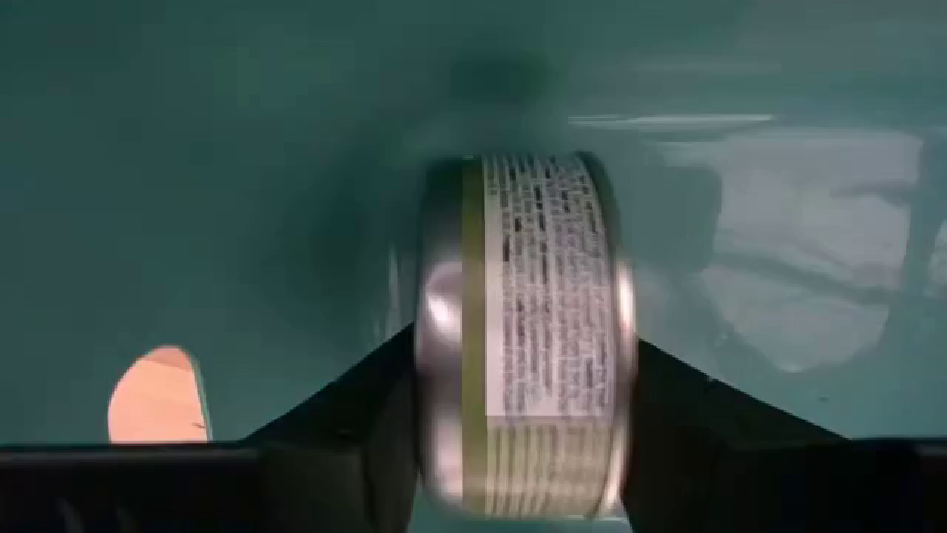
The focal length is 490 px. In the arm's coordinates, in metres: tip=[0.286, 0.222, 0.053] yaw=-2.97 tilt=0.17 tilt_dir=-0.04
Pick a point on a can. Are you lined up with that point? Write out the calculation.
Can: pixel (517, 333)
Where the gripper would land: (516, 349)
Error right in the picture ~ 0.002 m
Error up in the picture ~ 0.020 m
Picture right, in the arm's axes = (cos(yaw), sin(yaw)) = (cos(-2.97), sin(-2.97)) = (-0.985, -0.171)
Picture up, in the arm's axes = (-sin(yaw), cos(yaw)) = (0.171, -0.985)
Move = error right * picture right + error up * picture up = 0.002 * (-0.985, -0.171) + 0.020 * (0.171, -0.985) = (0.001, -0.020) m
New position = tip + move = (0.286, 0.222) + (0.001, -0.020) = (0.287, 0.202) m
Distance to move = sqrt(0.001**2 + (-0.020)**2) = 0.02002 m
Lined up (within 0.02 m)? 0.02002 >= 0.02, so no
